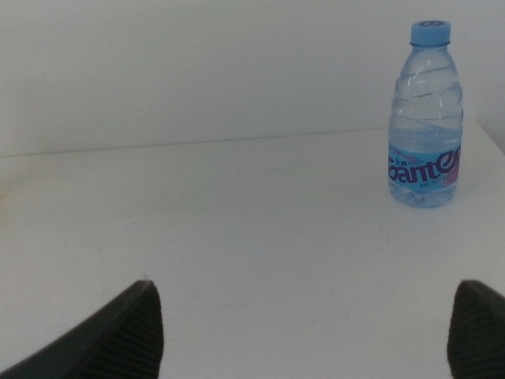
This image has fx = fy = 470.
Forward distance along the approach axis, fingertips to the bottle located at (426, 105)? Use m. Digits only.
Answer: 0.304
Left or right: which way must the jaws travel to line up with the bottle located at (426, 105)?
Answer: right
